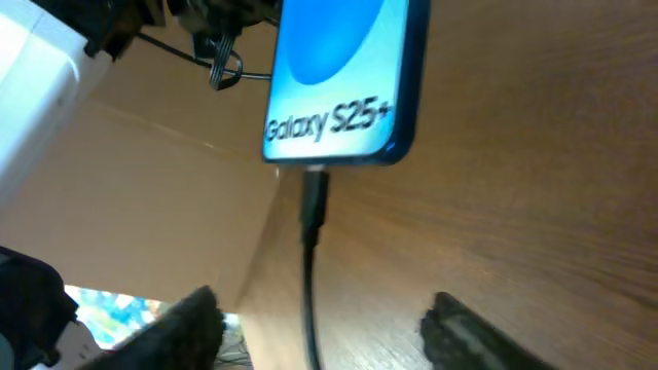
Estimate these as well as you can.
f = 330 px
<question>camera distance: the spot at (421, 56) less than the spot at (29, 136)? Reply YES or NO.</question>
<answer>YES.</answer>
<question>Which is closer to where the photo was taken from, the spot at (443, 226) or the spot at (58, 93)?</question>
<answer>The spot at (58, 93), I think.</answer>
<question>How far from the camera would you say the spot at (50, 31) is?</question>
<answer>Its depth is about 7.7 in.</answer>
